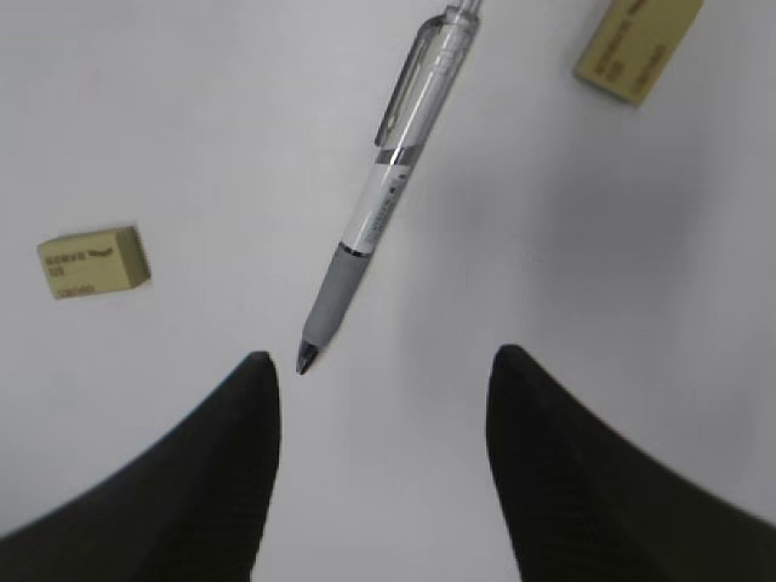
The distance between the lens and the pen near (381,212) is 8 inches.
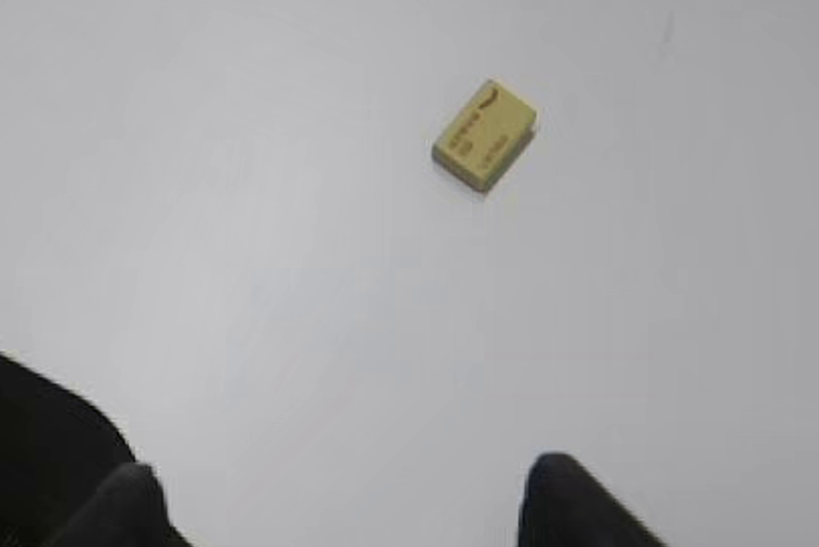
The distance between the lens and the eraser is 13 inches.
